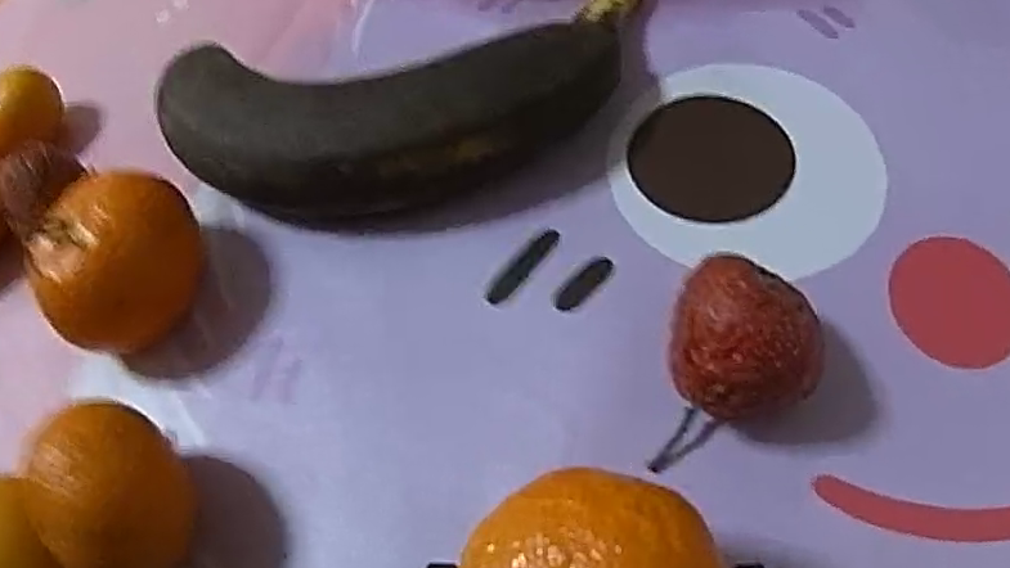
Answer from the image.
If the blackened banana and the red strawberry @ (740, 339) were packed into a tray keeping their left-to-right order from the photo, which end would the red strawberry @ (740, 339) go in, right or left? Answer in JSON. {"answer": "right"}
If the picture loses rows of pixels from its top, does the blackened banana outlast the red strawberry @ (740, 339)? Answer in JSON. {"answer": "no"}
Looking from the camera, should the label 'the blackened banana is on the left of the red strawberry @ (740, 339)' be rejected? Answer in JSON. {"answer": "no"}
